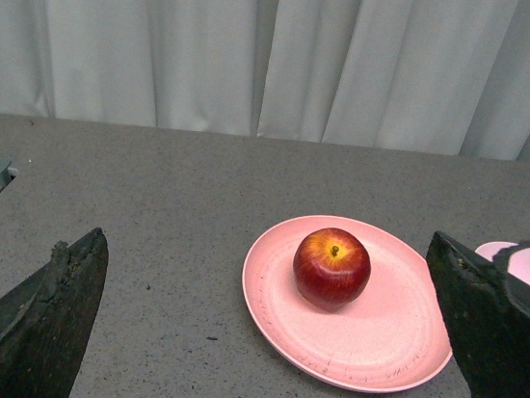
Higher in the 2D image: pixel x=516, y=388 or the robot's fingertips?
the robot's fingertips
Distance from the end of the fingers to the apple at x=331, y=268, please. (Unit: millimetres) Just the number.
307
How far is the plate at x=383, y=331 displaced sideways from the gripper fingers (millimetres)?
right by 152
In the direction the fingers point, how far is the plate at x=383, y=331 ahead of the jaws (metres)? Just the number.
0.185
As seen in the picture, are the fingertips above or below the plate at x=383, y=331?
above
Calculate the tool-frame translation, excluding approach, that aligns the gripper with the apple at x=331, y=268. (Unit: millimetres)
right by 92, then down by 209
